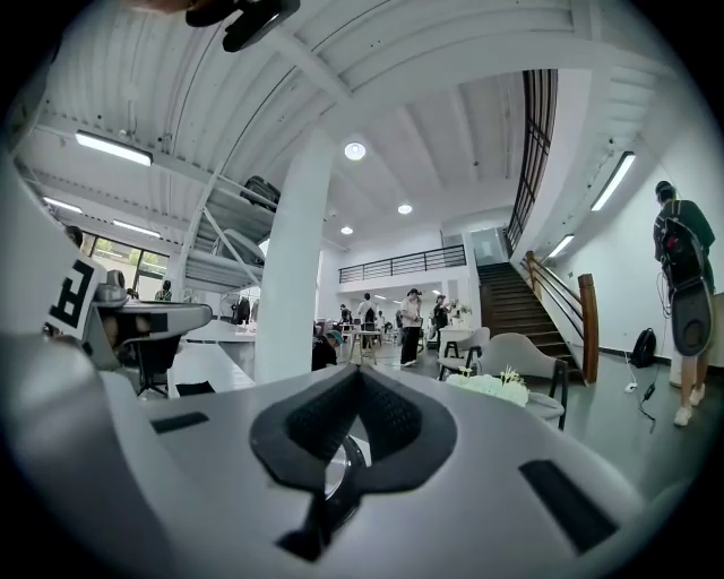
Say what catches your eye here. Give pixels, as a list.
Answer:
- lid (337, 467)

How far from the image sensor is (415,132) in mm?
3774

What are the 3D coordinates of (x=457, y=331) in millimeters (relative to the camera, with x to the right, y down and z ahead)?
(1286, 641, 2057)

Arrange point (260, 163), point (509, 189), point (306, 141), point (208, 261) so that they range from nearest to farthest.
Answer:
point (208, 261)
point (306, 141)
point (260, 163)
point (509, 189)

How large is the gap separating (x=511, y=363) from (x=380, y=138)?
5.73 meters

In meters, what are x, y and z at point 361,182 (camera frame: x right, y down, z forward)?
(0.012, -3.732, 5.746)

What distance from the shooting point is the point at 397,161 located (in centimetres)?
482.1

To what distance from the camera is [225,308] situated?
451.6cm

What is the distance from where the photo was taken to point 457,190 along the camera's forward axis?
5517 millimetres

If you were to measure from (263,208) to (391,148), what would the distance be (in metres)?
5.18

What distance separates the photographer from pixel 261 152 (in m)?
1.49

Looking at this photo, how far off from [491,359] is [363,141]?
5740 mm

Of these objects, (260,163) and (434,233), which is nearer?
(260,163)

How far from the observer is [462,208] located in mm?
5395

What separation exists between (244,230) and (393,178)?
19.036ft

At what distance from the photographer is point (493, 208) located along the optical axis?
4757 millimetres

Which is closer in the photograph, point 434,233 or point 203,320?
point 203,320

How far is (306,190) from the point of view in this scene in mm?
995
